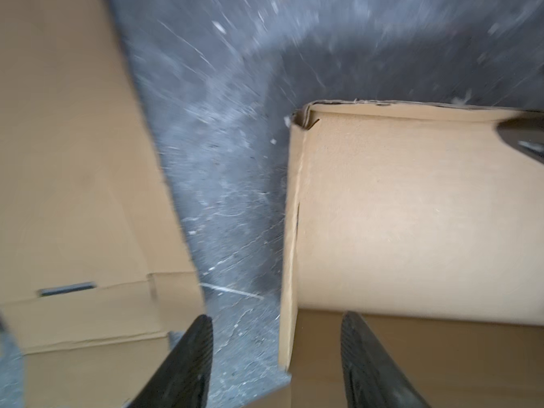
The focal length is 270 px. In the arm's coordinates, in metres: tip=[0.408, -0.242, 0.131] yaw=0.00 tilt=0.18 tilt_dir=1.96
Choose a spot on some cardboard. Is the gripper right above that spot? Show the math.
Cardboard: at (30, 193)
Spot straight below the gripper: (283, 201)
Offset right in the image ≈ -0.198 m
Offset up in the image ≈ 0.001 m
Image right, in the arm's axes = (cos(yaw), sin(yaw)) = (cos(0.00), sin(0.00)) = (1.000, 0.000)
Image up, in the arm's axes = (-sin(yaw), cos(yaw)) = (0.000, 1.000)
Move = offset right * image right + offset up * image up = -0.198 * (1.000, 0.000) + 0.001 * (0.000, 1.000) = (-0.198, 0.001) m
Goal = tip + move = (0.408, -0.242) + (-0.198, 0.001) = (0.210, -0.241) m
Length of the move = sqrt((-0.198)^2 + 0.001^2) = 0.198 m
Lined up (within 0.02 m)? 0.198 >= 0.02, so no
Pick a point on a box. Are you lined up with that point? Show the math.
Box: at (440, 236)
Spot straight below the gripper: (283, 201)
Offset right in the image ≈ 0.116 m
Offset up in the image ≈ -0.021 m
Image right, in the arm's axes = (cos(yaw), sin(yaw)) = (cos(0.00), sin(0.00)) = (1.000, 0.000)
Image up, in the arm's axes = (-sin(yaw), cos(yaw)) = (0.000, 1.000)
Move = offset right * image right + offset up * image up = 0.116 * (1.000, 0.000) + (-0.021) * (0.000, 1.000) = (0.116, -0.021) m
Goal = tip + move = (0.408, -0.242) + (0.116, -0.021) = (0.524, -0.263) m
Length of the move = sqrt(0.116^2 + (-0.021)^2) = 0.118 m
Lined up (within 0.02 m)? 0.118 >= 0.02, so no
